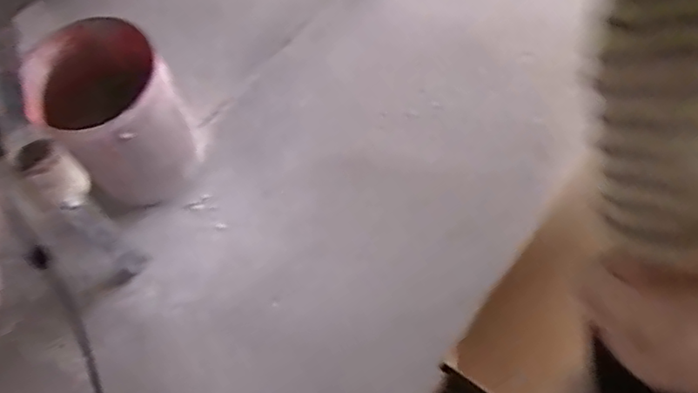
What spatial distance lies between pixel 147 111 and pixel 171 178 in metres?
0.208

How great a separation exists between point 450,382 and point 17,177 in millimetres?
772

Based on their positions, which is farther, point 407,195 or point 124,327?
point 407,195

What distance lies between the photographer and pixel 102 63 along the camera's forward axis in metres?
1.397

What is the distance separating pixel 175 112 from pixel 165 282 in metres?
0.378

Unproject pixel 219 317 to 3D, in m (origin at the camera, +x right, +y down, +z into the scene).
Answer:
(-0.288, 0.270, 1.353)

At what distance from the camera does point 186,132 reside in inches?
53.86

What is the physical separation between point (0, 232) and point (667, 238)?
0.459 m

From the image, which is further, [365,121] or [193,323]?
[365,121]

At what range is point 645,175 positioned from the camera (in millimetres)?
169

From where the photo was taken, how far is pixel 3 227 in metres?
0.464

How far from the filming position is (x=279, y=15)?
5.507 feet

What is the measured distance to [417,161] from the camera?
1602 mm

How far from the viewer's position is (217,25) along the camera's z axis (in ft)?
5.352

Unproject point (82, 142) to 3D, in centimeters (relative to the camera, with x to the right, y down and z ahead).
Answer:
(-53.1, -10.7, 120.8)

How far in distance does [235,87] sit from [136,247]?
0.501m

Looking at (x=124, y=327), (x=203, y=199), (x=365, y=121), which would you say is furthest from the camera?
(x=365, y=121)

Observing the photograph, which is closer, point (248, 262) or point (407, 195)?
point (248, 262)

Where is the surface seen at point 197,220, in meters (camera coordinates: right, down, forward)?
(-0.363, 0.056, 1.449)

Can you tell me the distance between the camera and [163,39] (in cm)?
157.4

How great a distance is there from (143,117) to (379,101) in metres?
0.654

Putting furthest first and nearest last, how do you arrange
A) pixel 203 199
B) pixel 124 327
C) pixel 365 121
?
pixel 365 121 > pixel 203 199 > pixel 124 327

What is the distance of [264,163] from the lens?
1590 mm
